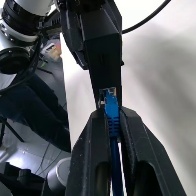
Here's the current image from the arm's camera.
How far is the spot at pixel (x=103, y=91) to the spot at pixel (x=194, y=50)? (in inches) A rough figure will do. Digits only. 7
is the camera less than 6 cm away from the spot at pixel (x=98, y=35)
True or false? False
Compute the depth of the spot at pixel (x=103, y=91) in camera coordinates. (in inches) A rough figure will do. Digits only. 4
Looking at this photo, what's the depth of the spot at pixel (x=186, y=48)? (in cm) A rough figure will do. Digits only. 24
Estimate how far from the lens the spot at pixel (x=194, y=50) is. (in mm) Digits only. 226
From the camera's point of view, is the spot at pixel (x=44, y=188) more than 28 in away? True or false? False
